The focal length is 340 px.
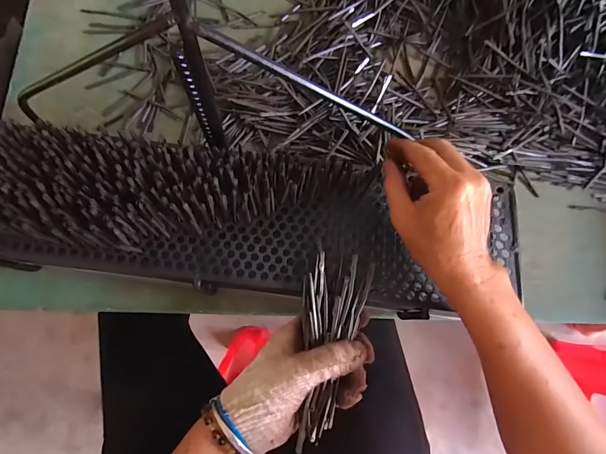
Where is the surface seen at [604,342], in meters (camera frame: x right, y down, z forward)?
(0.890, 0.342, 1.067)

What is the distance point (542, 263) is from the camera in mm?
444

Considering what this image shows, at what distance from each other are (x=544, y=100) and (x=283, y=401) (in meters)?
0.499

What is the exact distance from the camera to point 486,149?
45.7 centimetres

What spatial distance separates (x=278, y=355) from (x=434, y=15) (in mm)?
513

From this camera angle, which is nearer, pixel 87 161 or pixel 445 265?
pixel 445 265

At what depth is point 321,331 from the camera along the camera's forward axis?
0.298m

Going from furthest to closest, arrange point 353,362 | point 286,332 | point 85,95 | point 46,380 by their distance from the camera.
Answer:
point 46,380
point 85,95
point 286,332
point 353,362

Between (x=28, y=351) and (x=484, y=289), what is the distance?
1.159m

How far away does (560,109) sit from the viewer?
48.0 cm

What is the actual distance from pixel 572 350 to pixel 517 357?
93.4cm

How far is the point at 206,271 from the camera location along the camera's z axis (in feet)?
1.055

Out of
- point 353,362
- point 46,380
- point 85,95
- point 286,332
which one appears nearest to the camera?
point 353,362

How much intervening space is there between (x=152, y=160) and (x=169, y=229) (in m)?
0.068

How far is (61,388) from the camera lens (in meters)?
0.883

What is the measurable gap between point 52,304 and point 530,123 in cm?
63.5

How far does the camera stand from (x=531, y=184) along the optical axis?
45.9 centimetres

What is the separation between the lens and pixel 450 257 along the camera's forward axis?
0.268 metres

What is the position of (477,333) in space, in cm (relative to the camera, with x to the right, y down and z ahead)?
(13.4, 8.3, 27.3)

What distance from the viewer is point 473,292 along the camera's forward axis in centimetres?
26.6

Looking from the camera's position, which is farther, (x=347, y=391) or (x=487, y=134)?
(x=487, y=134)

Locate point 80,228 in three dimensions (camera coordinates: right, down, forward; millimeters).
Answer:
(-200, 1, 291)
